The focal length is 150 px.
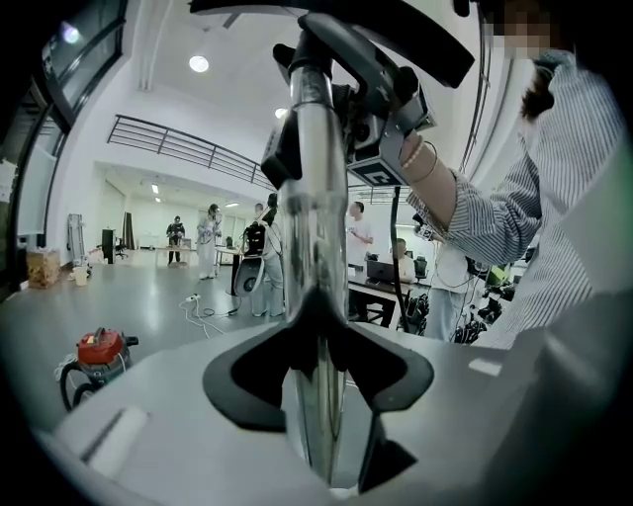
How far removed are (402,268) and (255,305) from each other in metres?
1.981

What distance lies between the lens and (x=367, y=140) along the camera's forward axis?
0.406ft

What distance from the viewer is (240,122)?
3.918 meters

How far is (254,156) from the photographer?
15.460ft

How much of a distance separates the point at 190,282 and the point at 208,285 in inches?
16.54

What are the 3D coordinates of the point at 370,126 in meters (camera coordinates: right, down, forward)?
(0.053, -0.120, 0.116)

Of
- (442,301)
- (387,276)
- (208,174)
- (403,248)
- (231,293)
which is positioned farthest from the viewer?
(208,174)

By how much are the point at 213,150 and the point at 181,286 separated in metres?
3.993

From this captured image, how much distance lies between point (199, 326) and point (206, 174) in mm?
4251

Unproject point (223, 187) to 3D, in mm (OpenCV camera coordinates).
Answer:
(-2856, -1938, 3963)

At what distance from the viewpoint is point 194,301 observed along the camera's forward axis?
173.8 cm

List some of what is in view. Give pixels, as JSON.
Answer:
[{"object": "chrome wand", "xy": [316, 198]}]

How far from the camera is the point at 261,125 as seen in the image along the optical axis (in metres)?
4.337

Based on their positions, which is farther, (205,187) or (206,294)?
(205,187)

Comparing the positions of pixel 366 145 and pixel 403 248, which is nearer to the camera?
pixel 366 145

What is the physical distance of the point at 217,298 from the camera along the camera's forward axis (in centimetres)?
205.2

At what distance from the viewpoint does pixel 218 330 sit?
1322 mm

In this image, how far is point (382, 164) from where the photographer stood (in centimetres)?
13.0
